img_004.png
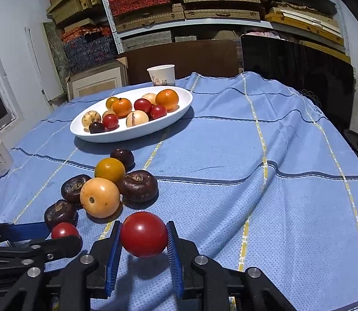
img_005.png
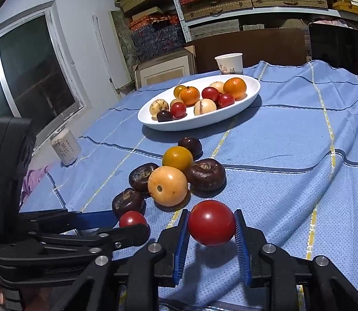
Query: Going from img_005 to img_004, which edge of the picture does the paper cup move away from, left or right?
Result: right
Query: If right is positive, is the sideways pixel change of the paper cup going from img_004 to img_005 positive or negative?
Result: positive
